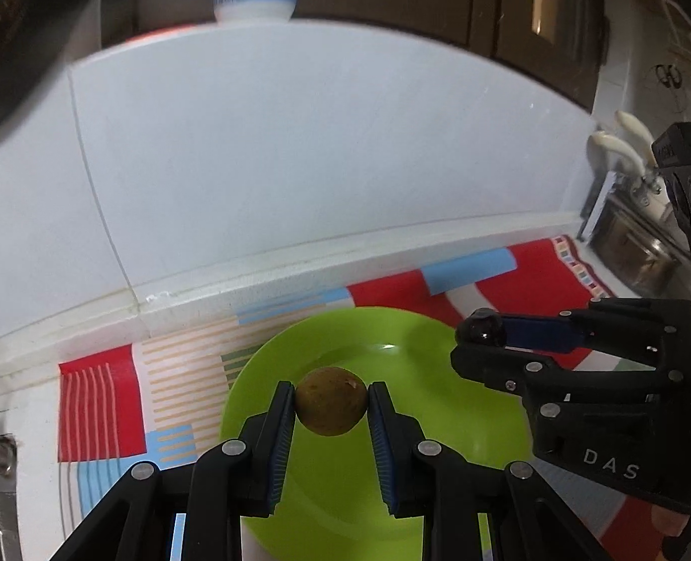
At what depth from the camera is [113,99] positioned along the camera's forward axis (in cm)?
12.7

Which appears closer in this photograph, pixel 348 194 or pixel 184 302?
pixel 184 302

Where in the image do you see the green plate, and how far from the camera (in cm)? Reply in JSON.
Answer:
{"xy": [435, 352], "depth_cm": 24.6}

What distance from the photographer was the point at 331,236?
0.913 ft

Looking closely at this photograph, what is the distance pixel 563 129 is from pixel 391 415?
0.453 metres

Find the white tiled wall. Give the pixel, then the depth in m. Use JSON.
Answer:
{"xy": [309, 161], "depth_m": 0.223}

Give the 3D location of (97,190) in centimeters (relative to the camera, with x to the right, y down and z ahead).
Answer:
(-16.8, -6.8, 15.6)

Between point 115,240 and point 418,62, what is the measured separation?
0.272 m

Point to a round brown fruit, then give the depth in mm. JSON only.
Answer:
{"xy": [331, 400], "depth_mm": 102}

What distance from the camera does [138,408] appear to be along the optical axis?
0.620 ft

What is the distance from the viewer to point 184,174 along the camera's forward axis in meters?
0.185

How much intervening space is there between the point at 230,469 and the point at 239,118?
20.1 cm

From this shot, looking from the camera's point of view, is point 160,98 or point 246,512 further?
point 160,98

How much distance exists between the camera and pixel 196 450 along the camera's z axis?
0.575ft

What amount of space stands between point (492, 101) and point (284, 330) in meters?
0.301

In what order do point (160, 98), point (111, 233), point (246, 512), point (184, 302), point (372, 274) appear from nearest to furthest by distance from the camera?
point (246, 512)
point (160, 98)
point (111, 233)
point (184, 302)
point (372, 274)

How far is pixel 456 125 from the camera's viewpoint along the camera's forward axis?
25.5 cm

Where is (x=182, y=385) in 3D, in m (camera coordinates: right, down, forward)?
(-0.131, 0.081, 0.211)

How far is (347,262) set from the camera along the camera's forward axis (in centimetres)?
28.6

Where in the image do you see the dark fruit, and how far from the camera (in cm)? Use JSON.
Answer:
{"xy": [481, 326], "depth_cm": 13.4}

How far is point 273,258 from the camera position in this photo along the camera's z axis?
26.4 cm
